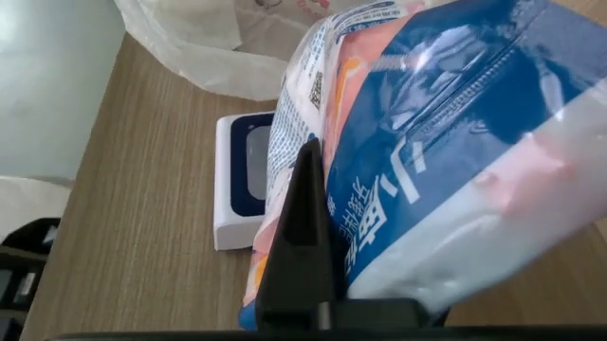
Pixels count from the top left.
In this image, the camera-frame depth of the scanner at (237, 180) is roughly 9.5 in.
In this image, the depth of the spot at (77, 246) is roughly 9.5 in.
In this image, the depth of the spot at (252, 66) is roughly 11.3 in.
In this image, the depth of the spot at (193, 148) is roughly 11.9 in.
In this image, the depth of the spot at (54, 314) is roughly 8.5 in.
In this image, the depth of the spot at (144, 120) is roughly 12.1 in.
